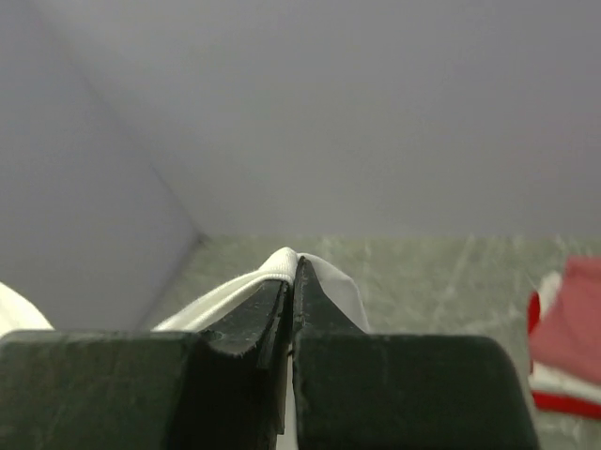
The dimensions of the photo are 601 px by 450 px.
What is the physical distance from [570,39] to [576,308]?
39.2 cm

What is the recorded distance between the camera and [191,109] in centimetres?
83.5

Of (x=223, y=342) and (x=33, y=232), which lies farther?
(x=33, y=232)

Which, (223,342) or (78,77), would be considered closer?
(223,342)

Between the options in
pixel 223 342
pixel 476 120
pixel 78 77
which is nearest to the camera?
pixel 223 342

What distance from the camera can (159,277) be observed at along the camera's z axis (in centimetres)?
106.8

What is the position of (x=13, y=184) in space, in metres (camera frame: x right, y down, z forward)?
(-0.605, -0.081, 0.749)

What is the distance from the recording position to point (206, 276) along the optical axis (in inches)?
40.31

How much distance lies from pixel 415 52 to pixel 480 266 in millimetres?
438

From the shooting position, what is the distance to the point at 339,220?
93.4cm

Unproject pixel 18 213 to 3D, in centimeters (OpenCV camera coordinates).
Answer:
(-60.0, -2.1, 75.4)

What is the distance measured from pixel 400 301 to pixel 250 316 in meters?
0.713

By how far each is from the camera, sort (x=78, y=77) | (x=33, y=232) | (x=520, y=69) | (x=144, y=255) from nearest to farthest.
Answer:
(x=520, y=69) → (x=33, y=232) → (x=78, y=77) → (x=144, y=255)

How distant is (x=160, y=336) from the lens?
34 millimetres

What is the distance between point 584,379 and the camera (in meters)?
0.497

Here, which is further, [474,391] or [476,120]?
[476,120]

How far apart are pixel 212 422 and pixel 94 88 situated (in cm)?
105.5

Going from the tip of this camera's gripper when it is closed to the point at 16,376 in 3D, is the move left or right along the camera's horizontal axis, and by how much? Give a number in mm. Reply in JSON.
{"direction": "left", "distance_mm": 20}

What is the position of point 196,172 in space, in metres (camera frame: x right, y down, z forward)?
(-0.298, -0.138, 0.986)

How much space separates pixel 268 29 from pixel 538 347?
26.60 inches

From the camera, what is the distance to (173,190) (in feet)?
3.552

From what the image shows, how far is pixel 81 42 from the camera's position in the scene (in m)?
0.803

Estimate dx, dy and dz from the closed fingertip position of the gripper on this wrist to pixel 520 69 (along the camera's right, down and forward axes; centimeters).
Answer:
(33.0, -25.4, 40.9)

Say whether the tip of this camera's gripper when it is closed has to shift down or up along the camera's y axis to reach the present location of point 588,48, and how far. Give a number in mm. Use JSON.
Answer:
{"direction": "up", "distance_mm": 265}

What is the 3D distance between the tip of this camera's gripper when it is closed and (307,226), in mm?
842

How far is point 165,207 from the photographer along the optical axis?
1.096m

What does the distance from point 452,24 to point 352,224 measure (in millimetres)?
496
